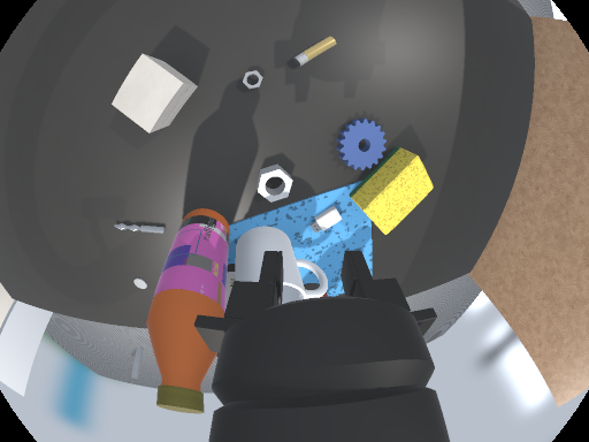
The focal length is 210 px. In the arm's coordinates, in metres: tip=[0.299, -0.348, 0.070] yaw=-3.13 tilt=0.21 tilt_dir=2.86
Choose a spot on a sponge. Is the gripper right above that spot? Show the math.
Sponge: at (392, 189)
Spot straight below the gripper: (281, 180)
Offset right in the picture: about 0.112 m
Offset up in the picture: about 0.000 m
Picture right, in the arm's axes = (cos(yaw), sin(yaw)) = (cos(-3.13), sin(-3.13)) = (-1.000, -0.012)
Picture up, in the arm's axes = (-sin(yaw), cos(yaw)) = (0.012, -1.000)
Move = offset right * picture right + offset up * picture up = 0.112 * (-1.000, -0.012) + 0.000 * (0.012, -1.000) = (-0.112, -0.001) m
New position = tip + move = (0.299, -0.348) + (-0.112, -0.001) = (0.187, -0.349) m
Distance to move = sqrt((-0.112)^2 + (-0.001)^2) = 0.112 m
Lined up (within 0.02 m)? 0.112 >= 0.02, so no
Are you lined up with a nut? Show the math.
Nut: at (278, 190)
Spot straight below the gripper: (281, 180)
Offset right in the picture: about -0.004 m
Offset up in the picture: about -0.009 m
Picture right, in the arm's axes = (cos(yaw), sin(yaw)) = (cos(-3.13), sin(-3.13)) = (-1.000, -0.012)
Picture up, in the arm's axes = (-sin(yaw), cos(yaw)) = (0.012, -1.000)
Move = offset right * picture right + offset up * picture up = -0.004 * (-1.000, -0.012) + (-0.009) * (0.012, -1.000) = (0.004, 0.009) m
New position = tip + move = (0.299, -0.348) + (0.004, 0.009) = (0.303, -0.339) m
Distance to move = sqrt(0.004^2 + 0.009^2) = 0.010 m
Lined up (within 0.02 m)? 0.010 < 0.02, so yes
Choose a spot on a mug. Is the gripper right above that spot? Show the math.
Mug: at (275, 241)
Spot straight below the gripper: (281, 180)
Offset right in the picture: about -0.013 m
Offset up in the picture: about -0.058 m
Picture right, in the arm's axes = (cos(yaw), sin(yaw)) = (cos(-3.13), sin(-3.13)) = (-1.000, -0.012)
Picture up, in the arm's axes = (-sin(yaw), cos(yaw)) = (0.012, -1.000)
Move = offset right * picture right + offset up * picture up = -0.013 * (-1.000, -0.012) + (-0.058) * (0.012, -1.000) = (0.012, 0.058) m
New position = tip + move = (0.299, -0.348) + (0.012, 0.058) = (0.311, -0.290) m
Distance to move = sqrt(0.012^2 + 0.058^2) = 0.059 m
Lined up (within 0.02 m)? 0.059 >= 0.02, so no
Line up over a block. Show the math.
Block: at (153, 93)
Spot straight below the gripper: (281, 180)
Offset right in the picture: about -0.102 m
Offset up in the picture: about 0.103 m
Picture right, in the arm's axes = (cos(yaw), sin(yaw)) = (cos(-3.13), sin(-3.13)) = (-1.000, -0.012)
Picture up, in the arm's axes = (-sin(yaw), cos(yaw)) = (0.012, -1.000)
Move = offset right * picture right + offset up * picture up = -0.102 * (-1.000, -0.012) + 0.103 * (0.012, -1.000) = (0.103, -0.102) m
New position = tip + move = (0.299, -0.348) + (0.103, -0.102) = (0.402, -0.450) m
Distance to move = sqrt(0.103^2 + (-0.102)^2) = 0.145 m
Already lined up (within 0.02 m)? 0.145 >= 0.02, so no
